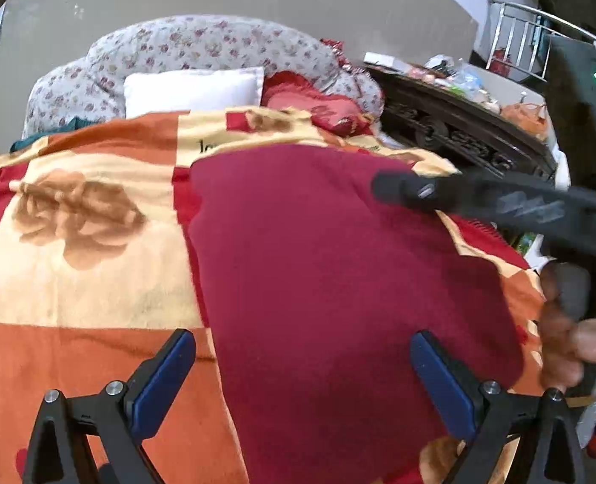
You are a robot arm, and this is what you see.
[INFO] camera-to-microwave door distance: can't see any microwave door
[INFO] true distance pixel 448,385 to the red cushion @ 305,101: 82.2 centimetres
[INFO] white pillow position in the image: 190,93
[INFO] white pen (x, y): not found
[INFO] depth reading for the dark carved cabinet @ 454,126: 83.8 centimetres
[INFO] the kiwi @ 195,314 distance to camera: not in view
